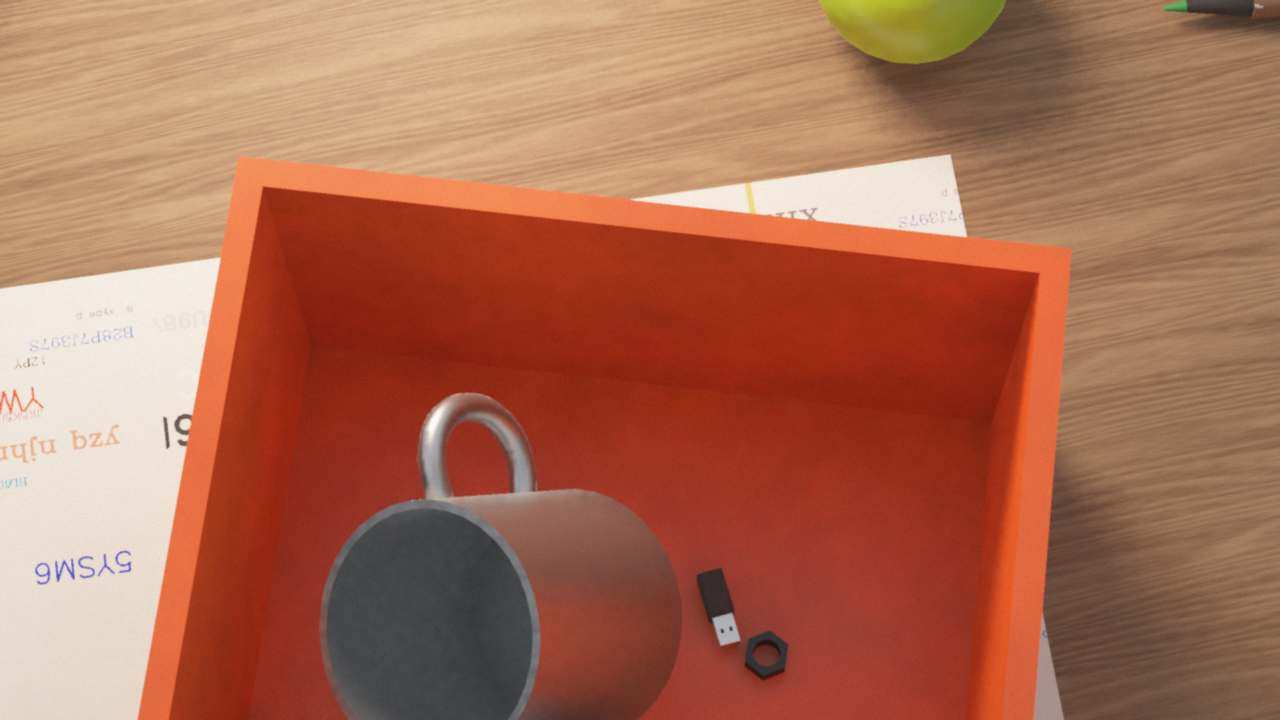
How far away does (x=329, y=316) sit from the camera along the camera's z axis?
4.062 feet

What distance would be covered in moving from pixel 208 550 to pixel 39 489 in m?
0.190

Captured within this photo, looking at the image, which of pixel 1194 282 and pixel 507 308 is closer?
pixel 507 308

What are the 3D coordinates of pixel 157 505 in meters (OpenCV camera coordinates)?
(-0.194, 0.059, 1.254)

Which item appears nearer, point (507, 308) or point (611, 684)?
point (611, 684)

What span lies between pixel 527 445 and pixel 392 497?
5.70 inches

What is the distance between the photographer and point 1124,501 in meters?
1.253

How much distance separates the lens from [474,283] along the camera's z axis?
1.183 meters

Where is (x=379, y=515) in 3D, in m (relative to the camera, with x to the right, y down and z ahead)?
(-0.089, 0.053, 1.069)

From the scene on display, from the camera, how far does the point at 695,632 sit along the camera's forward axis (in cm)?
123.2

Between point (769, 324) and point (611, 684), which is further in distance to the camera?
point (769, 324)

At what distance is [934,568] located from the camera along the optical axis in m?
1.241

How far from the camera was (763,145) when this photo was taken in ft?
4.287

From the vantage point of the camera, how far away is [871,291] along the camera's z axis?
114.1cm

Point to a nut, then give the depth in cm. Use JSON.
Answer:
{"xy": [769, 641], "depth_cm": 122.4}

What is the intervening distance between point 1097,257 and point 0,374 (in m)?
0.454

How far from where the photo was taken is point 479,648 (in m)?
1.156

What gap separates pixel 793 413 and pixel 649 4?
0.195 metres
